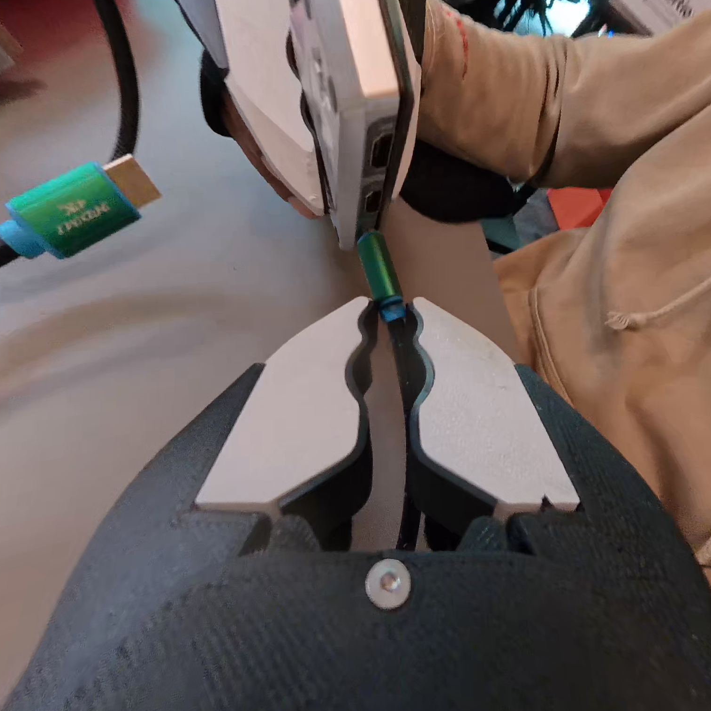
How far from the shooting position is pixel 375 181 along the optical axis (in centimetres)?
10.5

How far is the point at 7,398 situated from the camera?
0.154m

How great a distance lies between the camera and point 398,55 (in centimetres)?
7.6

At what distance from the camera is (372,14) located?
0.073 meters

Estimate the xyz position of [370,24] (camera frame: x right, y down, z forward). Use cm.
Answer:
(0.3, -6.9, 7.3)

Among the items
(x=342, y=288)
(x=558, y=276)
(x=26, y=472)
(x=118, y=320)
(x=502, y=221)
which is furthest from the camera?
(x=502, y=221)

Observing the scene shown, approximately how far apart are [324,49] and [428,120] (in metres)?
0.265

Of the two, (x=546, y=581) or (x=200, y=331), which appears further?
(x=200, y=331)

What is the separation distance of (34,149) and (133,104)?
70 millimetres

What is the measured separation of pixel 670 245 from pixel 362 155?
0.263 meters

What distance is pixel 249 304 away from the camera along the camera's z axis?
20.9cm

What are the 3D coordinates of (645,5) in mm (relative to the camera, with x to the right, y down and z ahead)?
(383, -463, 429)

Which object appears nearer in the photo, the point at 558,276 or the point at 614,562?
the point at 614,562

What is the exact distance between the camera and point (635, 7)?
43.5cm

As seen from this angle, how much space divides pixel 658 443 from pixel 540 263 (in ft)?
0.636

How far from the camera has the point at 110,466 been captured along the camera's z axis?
0.518ft

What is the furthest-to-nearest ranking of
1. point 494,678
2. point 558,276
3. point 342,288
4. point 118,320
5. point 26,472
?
point 558,276 → point 342,288 → point 118,320 → point 26,472 → point 494,678

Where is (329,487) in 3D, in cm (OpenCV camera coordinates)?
(-0.4, 2.3, 7.1)

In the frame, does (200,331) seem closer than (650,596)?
No

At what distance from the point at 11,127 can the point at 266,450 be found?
0.767 feet

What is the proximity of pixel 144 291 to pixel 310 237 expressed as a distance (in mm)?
102

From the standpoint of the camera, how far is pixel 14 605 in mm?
135

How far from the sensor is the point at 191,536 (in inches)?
2.50
